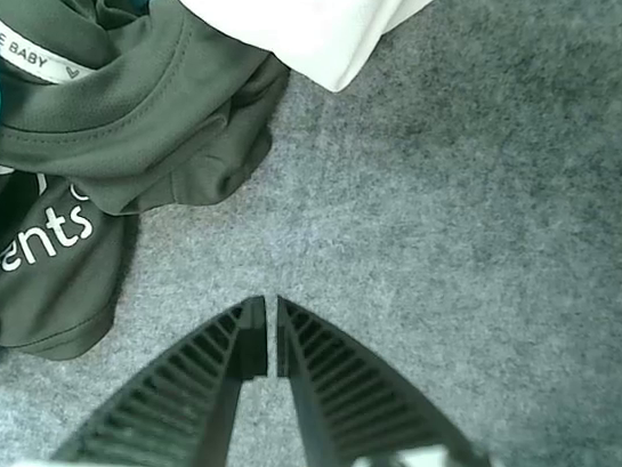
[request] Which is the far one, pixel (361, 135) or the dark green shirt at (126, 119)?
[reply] pixel (361, 135)
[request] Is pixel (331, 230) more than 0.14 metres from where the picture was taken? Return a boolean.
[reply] true
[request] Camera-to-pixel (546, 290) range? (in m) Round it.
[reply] ~0.24 metres
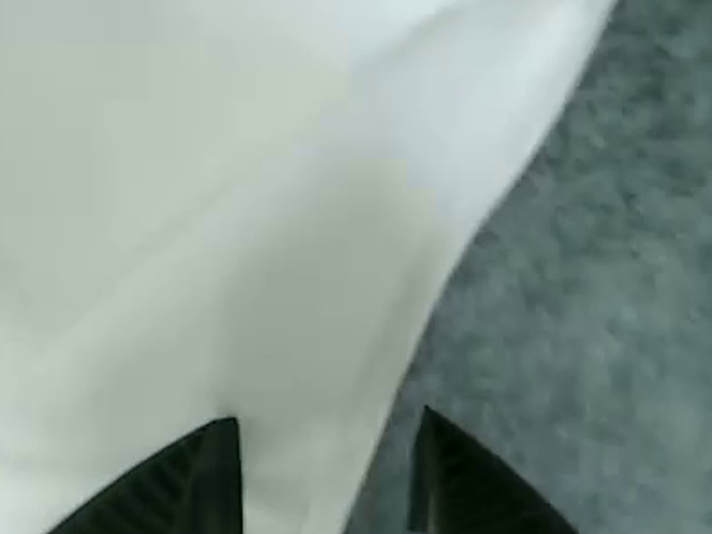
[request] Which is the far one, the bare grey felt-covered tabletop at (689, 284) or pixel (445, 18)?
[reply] the bare grey felt-covered tabletop at (689, 284)
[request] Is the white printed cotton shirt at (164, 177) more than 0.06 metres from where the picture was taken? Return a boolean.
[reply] true
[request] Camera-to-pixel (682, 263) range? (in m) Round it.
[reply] ~0.14 metres
